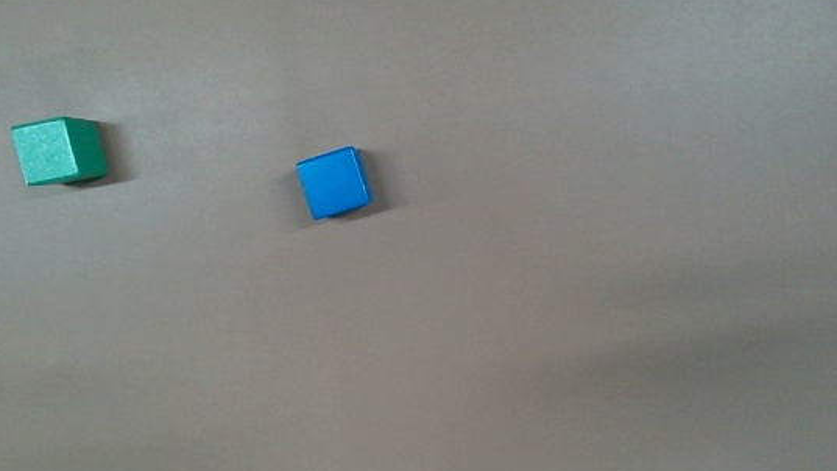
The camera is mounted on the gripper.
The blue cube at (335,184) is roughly 5.2 centimetres across.
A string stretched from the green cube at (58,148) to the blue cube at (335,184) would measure 23.4 centimetres.
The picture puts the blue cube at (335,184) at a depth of 49.8 centimetres.
